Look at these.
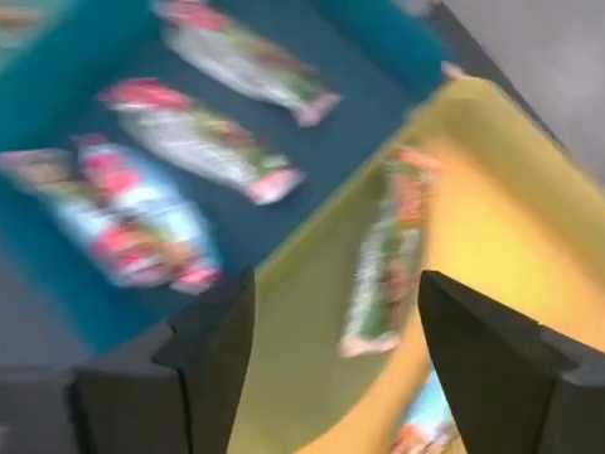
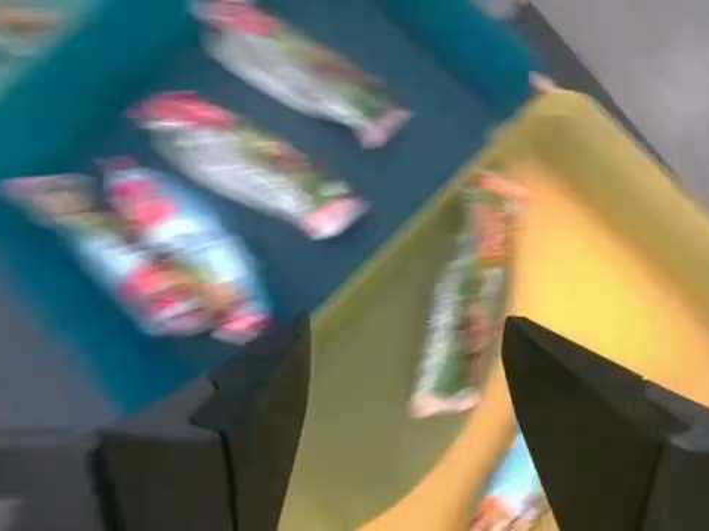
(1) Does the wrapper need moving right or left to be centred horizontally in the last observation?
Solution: right
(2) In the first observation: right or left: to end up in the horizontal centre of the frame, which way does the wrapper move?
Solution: right
